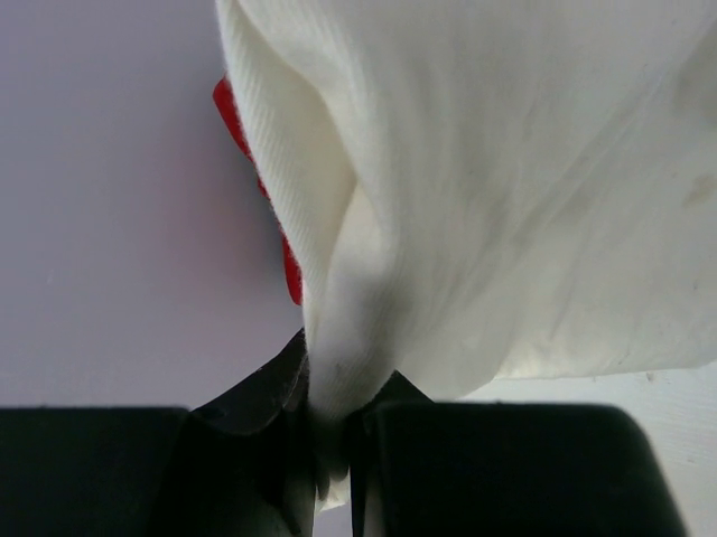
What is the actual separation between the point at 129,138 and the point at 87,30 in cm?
9.1

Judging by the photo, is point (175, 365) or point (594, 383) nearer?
point (594, 383)

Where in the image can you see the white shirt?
(504, 201)

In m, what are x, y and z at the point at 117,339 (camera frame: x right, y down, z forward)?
(-0.206, 0.056, 0.378)

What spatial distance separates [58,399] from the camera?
1.142 ft

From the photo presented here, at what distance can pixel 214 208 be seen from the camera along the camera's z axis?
440 millimetres

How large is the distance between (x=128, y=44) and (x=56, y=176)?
13.8 centimetres

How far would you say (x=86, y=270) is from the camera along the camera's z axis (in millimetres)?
363

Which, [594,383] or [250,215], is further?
[250,215]

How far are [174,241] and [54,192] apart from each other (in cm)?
10.2

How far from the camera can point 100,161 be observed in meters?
0.371

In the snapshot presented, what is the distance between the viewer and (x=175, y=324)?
1.354 ft

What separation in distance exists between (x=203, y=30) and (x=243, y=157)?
0.128 meters

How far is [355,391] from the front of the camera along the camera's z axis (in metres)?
0.089

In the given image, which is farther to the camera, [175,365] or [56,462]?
[175,365]

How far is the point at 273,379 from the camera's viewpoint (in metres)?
0.091

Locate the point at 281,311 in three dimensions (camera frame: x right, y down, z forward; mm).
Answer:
(-81, 41, 493)

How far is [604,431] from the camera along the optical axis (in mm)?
34
